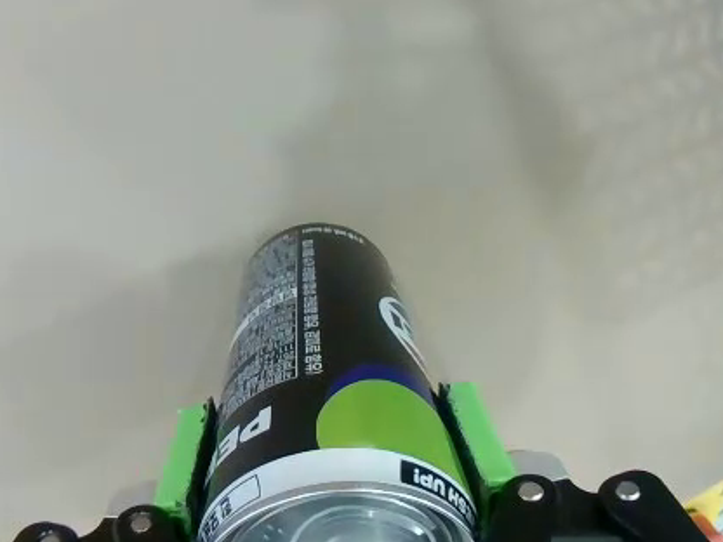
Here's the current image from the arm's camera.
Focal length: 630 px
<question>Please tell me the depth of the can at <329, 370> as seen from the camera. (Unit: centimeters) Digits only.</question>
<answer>12.5</answer>
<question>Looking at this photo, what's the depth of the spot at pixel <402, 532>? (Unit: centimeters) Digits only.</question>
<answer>9.9</answer>
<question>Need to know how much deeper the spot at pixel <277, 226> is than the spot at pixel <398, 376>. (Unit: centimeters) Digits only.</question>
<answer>11.0</answer>
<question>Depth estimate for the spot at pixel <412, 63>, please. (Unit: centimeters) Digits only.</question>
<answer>22.4</answer>
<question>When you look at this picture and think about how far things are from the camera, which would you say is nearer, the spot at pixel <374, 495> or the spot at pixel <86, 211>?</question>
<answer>spot at pixel <374, 495></answer>
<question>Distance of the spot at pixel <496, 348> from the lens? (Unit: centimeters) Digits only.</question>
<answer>26.6</answer>
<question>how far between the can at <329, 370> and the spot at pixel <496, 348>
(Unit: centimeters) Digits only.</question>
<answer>15.5</answer>
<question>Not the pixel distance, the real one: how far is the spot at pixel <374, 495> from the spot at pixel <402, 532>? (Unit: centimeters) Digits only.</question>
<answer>1.0</answer>
